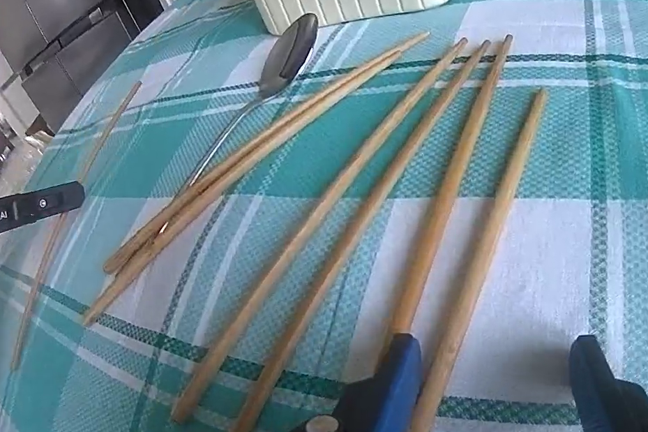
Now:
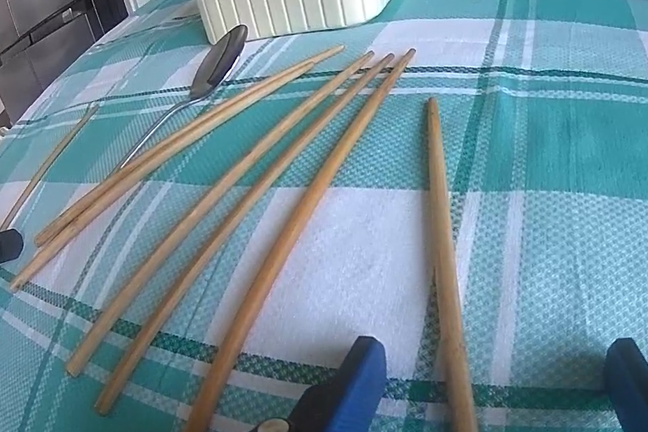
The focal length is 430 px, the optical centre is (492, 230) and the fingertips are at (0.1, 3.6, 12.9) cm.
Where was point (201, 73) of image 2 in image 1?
[270, 67]
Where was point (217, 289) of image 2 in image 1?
[348, 319]
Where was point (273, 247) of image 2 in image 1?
[410, 269]
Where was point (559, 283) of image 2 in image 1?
out of view
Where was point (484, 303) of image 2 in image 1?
[643, 321]
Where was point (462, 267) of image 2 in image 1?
[616, 284]
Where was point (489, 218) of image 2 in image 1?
[634, 229]
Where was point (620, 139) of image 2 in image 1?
out of view
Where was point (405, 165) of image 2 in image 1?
[535, 170]
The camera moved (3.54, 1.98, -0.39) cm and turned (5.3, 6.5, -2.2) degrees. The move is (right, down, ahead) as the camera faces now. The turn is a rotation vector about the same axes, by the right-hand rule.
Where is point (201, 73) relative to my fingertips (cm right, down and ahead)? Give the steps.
In image 1: (270, 67)
Lens distortion: too large to triangulate
Depth by eye ≈ 22.8 cm
Right of the camera ≈ -19.8 cm
Down from the camera ≈ -10.7 cm
Offset = (right, down, depth) − fingertips = (-19.8, -10.7, 22.8) − (0.1, 3.6, 12.9) = (-19.9, -14.3, 9.9) cm
Between the fingers? no
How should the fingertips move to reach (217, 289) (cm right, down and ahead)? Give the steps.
In image 1: (348, 319)
Lens distortion: noticeable, but triangulation still works here
Corrected for the turn = (348, 319) rotated by (-5.3, -6.5, 2.2) degrees = (283, 360)
Shift in y = 360 − 289 = 71 px
Pixels from centre = 360 − 230 = 130 px
Depth = (focal length × move down − pixels from centre × move ahead) ÷ shift = (430 × 1.98 − 130 × (-0.39)) ÷ 71 = (851.4 − (-50.7)) ÷ 71 = 902.1 ÷ 71 = 12.7 cm
Right of the camera ≈ -9.6 cm
Down from the camera ≈ 2.0 cm
Offset = (right, down, depth) − fingertips = (-9.6, 2.0, 12.7) − (0.1, 3.6, 12.9) = (-9.7, -1.6, -0.2) cm
Between the fingers? no
